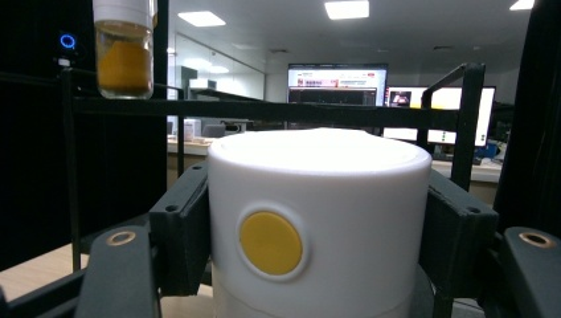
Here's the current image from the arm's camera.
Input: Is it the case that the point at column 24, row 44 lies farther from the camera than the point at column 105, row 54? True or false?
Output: true
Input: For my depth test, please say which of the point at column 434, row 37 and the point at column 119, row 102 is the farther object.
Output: The point at column 434, row 37 is more distant.
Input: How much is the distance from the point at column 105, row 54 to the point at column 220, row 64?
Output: Estimated: 575.0 cm.
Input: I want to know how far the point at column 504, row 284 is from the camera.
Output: Maybe 6.3 cm.
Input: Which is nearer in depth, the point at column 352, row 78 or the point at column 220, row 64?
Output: The point at column 352, row 78 is nearer.
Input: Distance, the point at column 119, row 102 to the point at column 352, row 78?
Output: approx 447.1 cm
